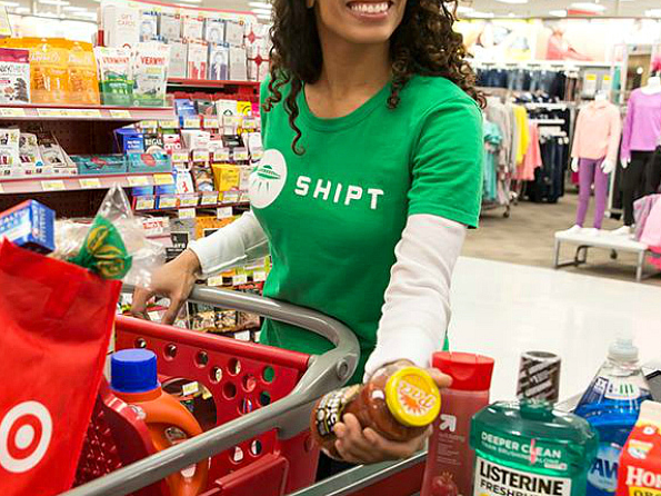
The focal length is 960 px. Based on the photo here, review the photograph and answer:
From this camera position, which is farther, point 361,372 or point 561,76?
point 561,76

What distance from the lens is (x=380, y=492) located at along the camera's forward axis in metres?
1.17

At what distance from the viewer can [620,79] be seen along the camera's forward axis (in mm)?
11591

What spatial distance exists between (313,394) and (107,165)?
10.4 ft

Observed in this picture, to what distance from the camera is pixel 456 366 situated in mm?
1081

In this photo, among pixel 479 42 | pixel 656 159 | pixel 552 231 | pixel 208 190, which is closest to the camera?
pixel 208 190

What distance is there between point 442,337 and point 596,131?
371 inches

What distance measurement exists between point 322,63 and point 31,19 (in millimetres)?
19883

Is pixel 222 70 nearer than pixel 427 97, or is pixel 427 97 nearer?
pixel 427 97

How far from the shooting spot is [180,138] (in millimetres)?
5003

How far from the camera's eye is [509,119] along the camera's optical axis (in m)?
12.0

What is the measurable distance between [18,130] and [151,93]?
0.72 meters

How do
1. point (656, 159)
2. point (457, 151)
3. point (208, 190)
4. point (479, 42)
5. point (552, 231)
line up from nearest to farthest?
1. point (457, 151)
2. point (208, 190)
3. point (656, 159)
4. point (552, 231)
5. point (479, 42)

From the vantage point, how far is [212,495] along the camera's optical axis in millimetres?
1187

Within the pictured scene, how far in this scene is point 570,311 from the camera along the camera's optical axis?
702 cm

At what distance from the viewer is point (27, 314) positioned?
2.86 ft

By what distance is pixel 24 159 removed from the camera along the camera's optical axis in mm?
3908

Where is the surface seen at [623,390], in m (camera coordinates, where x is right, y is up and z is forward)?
(0.31, -0.15, 1.06)

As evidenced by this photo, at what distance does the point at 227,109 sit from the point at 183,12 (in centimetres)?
60

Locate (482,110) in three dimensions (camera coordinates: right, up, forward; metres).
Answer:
(0.25, 0.23, 1.61)

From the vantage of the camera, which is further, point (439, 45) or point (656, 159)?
point (656, 159)

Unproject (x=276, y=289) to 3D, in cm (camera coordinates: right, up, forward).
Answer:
(-9, -7, 163)

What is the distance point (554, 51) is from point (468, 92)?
57.4ft
